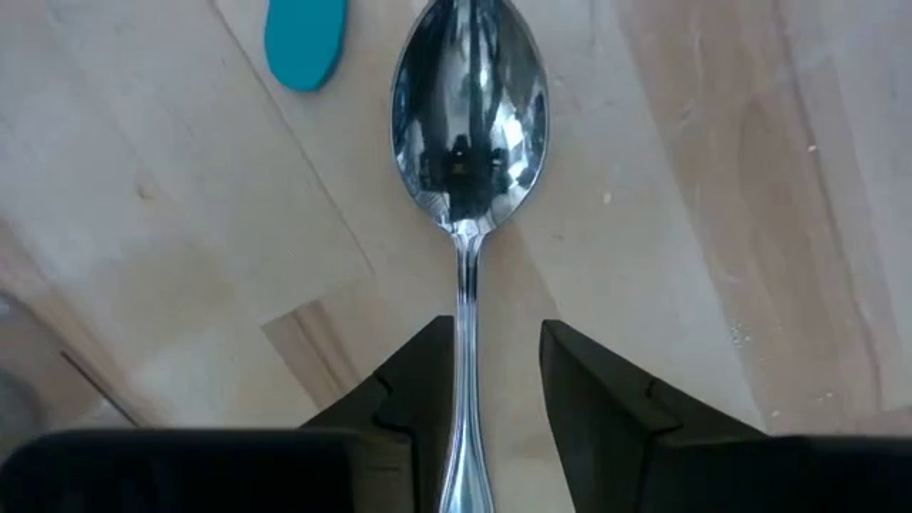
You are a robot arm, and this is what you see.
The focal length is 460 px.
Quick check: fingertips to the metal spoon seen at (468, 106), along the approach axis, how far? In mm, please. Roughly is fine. approximately 15 mm
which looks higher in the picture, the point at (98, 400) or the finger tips the finger tips
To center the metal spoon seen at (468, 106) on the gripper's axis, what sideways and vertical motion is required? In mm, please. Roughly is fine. left 8 mm / up 51 mm
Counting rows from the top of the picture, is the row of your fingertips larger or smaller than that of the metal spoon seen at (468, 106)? larger
